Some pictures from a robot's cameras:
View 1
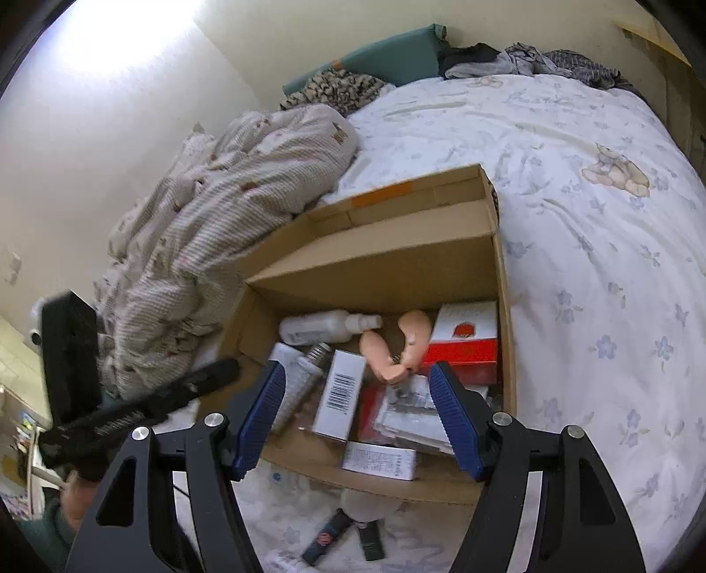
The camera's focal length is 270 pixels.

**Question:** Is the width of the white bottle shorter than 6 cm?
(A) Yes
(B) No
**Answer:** A

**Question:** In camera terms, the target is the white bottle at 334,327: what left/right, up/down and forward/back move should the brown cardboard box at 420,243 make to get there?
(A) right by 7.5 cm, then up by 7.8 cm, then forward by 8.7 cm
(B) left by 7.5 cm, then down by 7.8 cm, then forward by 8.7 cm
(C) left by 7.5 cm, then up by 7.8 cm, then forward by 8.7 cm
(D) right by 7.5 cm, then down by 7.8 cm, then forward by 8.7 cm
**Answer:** B

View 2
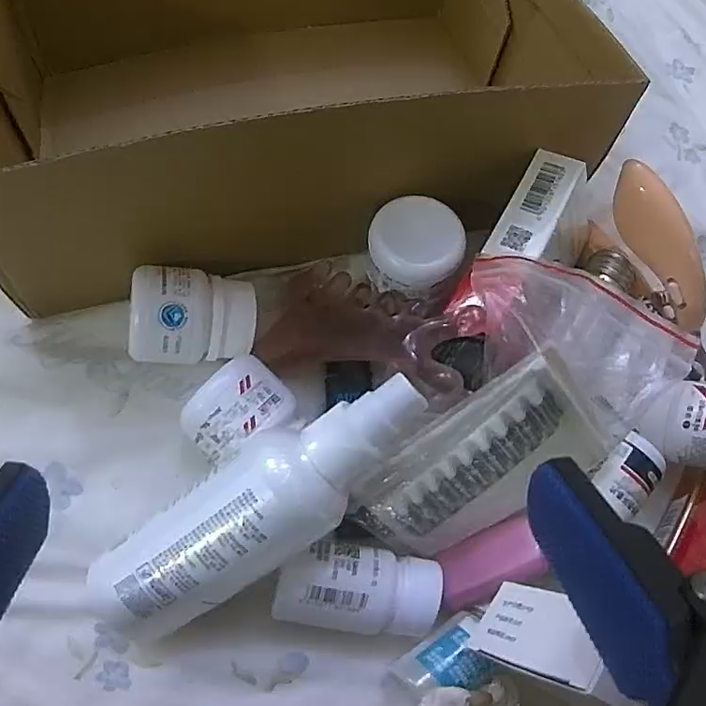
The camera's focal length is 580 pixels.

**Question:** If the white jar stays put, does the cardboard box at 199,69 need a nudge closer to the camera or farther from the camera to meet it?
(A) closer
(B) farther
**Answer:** A

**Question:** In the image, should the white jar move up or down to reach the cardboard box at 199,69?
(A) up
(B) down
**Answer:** A

